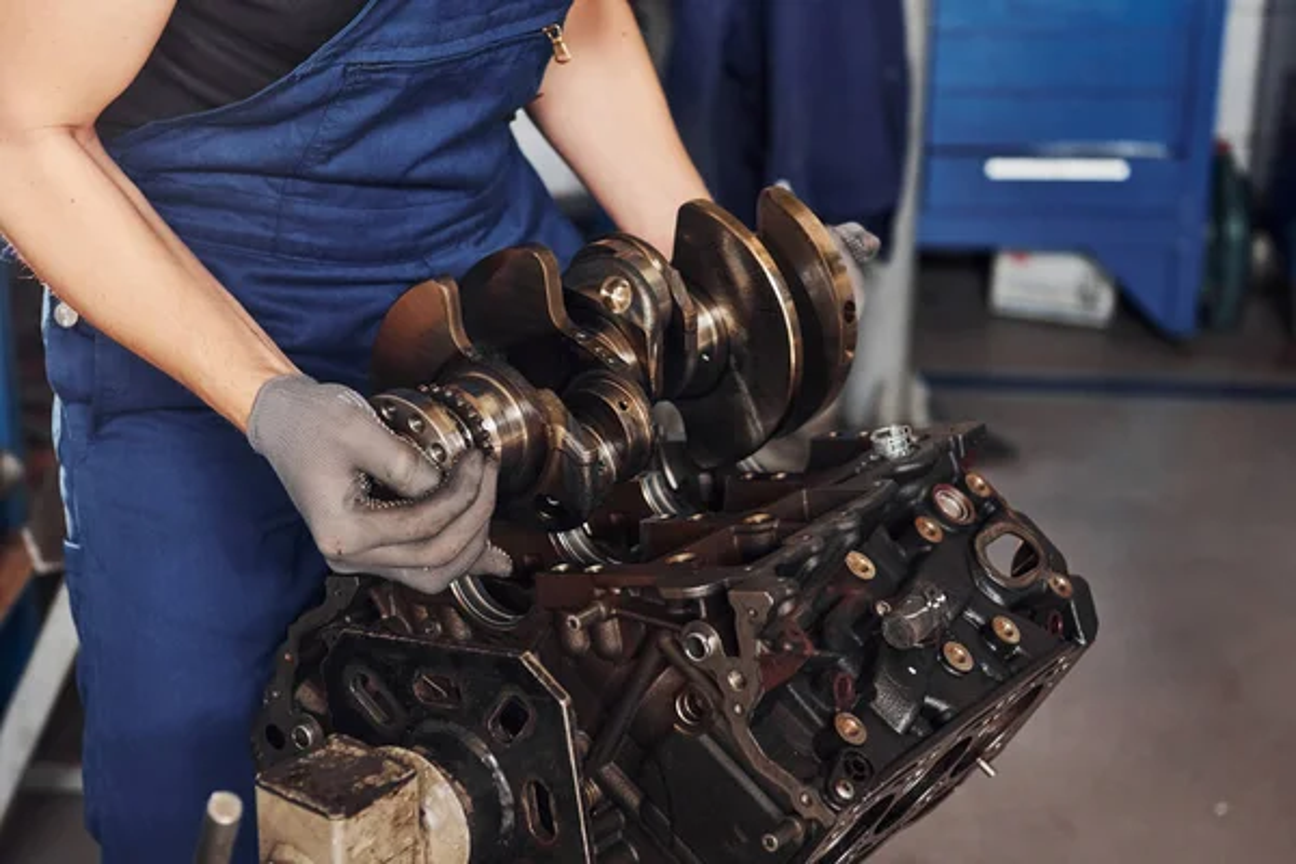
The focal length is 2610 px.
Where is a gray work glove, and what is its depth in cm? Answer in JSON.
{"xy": [340, 489], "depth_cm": 143.9}
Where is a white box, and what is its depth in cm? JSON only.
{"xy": [1053, 288], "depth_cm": 449.2}
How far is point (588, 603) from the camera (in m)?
1.492
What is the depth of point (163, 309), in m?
1.507
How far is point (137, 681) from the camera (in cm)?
170.6
